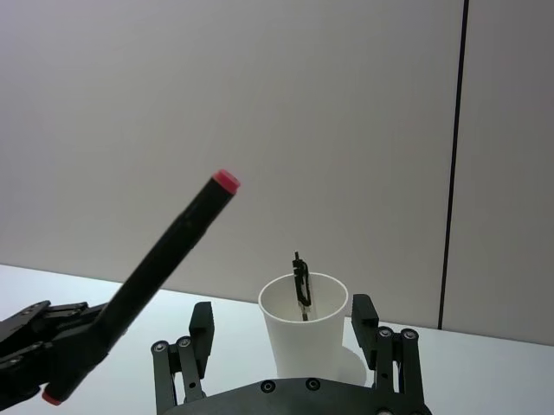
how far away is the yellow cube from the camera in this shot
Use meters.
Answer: no yellow cube visible
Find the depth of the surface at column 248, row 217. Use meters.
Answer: 0.477 m
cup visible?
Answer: yes
